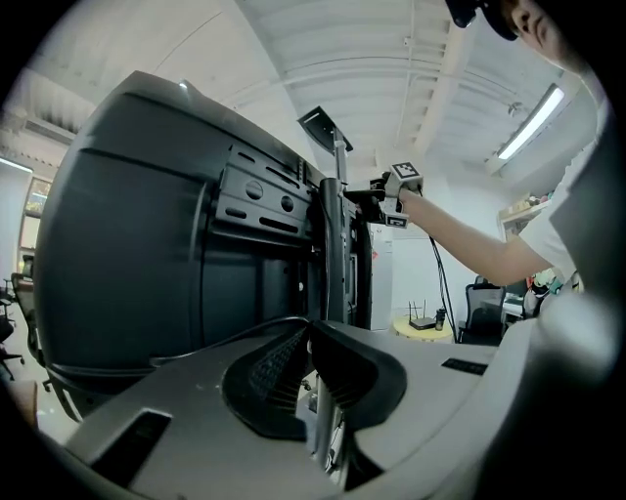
What's the range from the camera to the spot at pixel 397,145?
A. 169.1 cm
B. 287.6 cm
-> A
I'm wondering how far the spot at pixel 414,296 is from the spot at pixel 323,260.
A. 87.5 cm
B. 350.6 cm
C. 175.2 cm
-> C
how far away is the spot at pixel 187,252 from the camera in this shot
A. 19.5 cm
B. 33.2 cm
-> A
which is nearer, the spot at pixel 366,166 or the spot at pixel 204,340
A. the spot at pixel 366,166
B. the spot at pixel 204,340
-> B
